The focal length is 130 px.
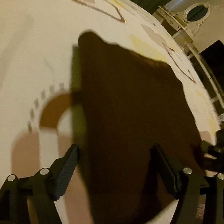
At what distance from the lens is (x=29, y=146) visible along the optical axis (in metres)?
0.088

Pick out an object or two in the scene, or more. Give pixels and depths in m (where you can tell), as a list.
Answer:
- bed (1, 57)
- brown cloth (131, 119): 0.134 m

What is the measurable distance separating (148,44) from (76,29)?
28.3 centimetres

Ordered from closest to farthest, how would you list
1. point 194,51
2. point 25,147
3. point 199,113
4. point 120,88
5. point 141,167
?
point 25,147, point 141,167, point 120,88, point 199,113, point 194,51

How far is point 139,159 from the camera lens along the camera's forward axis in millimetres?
116

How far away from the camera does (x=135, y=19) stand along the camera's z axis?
0.493 m

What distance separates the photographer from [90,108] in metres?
0.120

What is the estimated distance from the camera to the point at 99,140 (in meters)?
0.109

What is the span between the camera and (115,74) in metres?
0.156

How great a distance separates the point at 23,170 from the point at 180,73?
545 mm

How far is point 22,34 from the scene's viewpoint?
0.408ft

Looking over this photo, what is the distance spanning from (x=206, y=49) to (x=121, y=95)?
2231 mm

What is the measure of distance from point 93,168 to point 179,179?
2.76 inches

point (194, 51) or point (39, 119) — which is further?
point (194, 51)

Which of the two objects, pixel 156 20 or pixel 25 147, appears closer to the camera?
pixel 25 147

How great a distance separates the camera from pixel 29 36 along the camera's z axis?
0.430 feet

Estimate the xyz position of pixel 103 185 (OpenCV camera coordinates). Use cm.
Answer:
(-0.8, 6.3, 9.5)

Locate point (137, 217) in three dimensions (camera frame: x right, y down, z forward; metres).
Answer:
(0.023, 0.102, 0.089)
